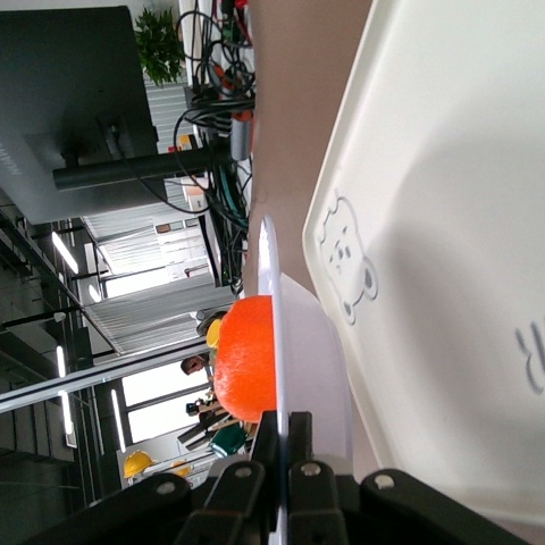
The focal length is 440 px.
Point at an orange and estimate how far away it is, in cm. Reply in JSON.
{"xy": [244, 379], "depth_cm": 20.6}
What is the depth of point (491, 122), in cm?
18.9
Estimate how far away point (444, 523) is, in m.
0.094
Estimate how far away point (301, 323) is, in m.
0.181
